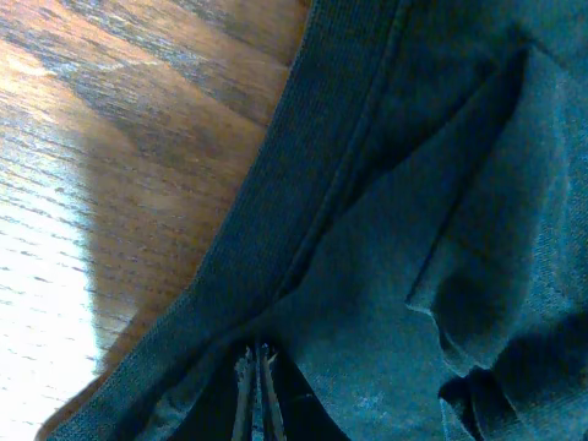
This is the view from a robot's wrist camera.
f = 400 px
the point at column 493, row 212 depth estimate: 95 mm.
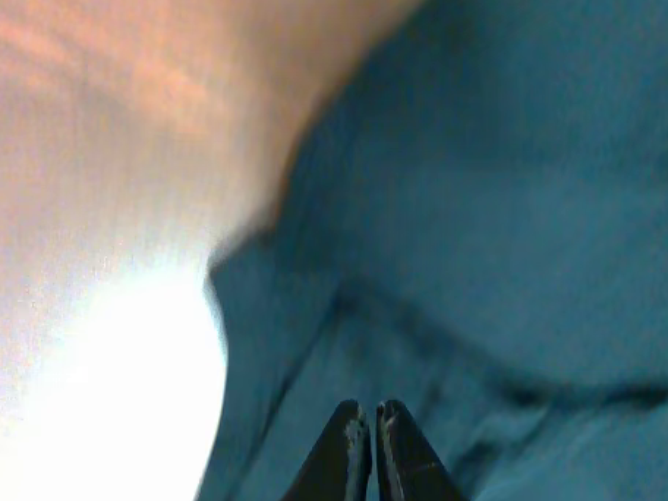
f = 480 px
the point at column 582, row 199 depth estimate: 232 mm.
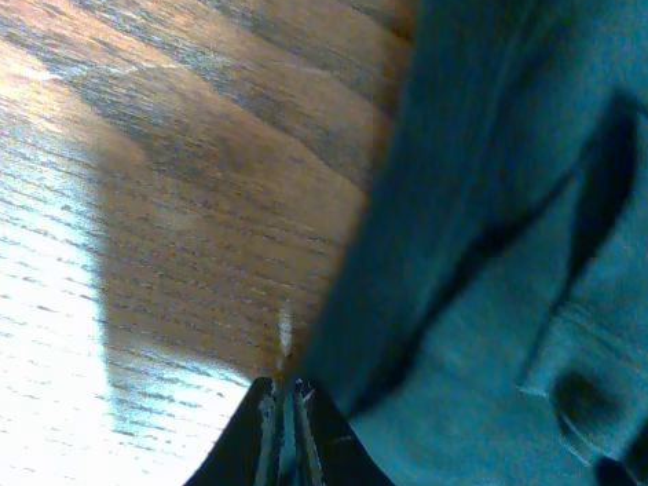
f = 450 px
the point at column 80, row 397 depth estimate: 94 mm.
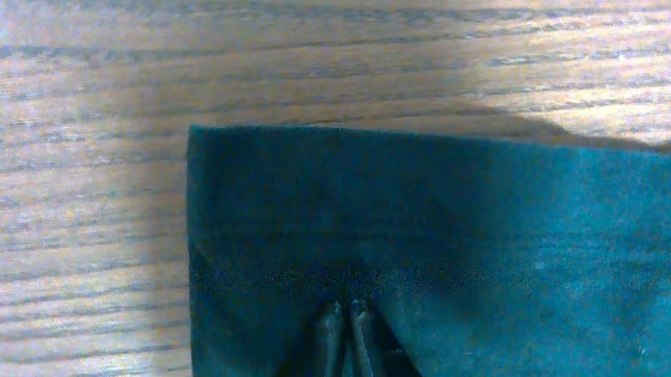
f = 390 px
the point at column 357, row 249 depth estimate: 98 mm.
